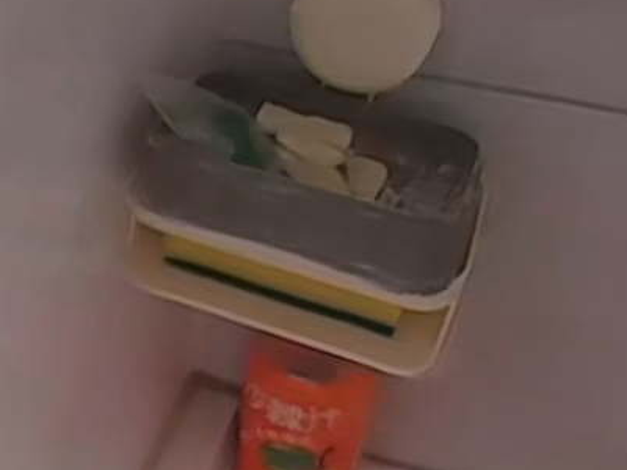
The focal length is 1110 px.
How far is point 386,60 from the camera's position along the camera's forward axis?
16.91 inches

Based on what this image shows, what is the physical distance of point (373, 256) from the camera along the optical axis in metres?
0.39

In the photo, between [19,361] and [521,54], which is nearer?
[521,54]

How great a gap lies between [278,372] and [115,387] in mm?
98

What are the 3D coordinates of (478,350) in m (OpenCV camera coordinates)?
(0.076, 0.054, 0.531)

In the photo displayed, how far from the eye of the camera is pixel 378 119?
1.458ft

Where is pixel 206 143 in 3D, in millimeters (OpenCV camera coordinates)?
(-38, -33, 396)

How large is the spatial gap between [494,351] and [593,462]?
78 mm

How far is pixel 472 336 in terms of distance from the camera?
20.75 inches

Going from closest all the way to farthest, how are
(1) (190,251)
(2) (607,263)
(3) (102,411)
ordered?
(1) (190,251)
(2) (607,263)
(3) (102,411)

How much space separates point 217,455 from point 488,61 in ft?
0.80

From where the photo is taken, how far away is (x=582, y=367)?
1.719 feet

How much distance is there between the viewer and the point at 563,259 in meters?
0.49

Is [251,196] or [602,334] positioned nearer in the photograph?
[251,196]

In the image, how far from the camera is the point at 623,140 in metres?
0.45

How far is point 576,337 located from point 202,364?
0.19m

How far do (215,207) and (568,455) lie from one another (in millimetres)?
253

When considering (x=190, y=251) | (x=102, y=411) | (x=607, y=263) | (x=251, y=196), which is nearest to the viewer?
(x=251, y=196)

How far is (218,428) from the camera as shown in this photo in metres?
0.57

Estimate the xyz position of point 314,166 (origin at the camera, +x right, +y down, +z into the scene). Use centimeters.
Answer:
(0.0, -2.7, 44.1)

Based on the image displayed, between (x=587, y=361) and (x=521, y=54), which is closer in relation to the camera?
(x=521, y=54)

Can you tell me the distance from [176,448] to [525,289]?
19.1 cm

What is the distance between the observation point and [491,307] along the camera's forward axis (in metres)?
0.51
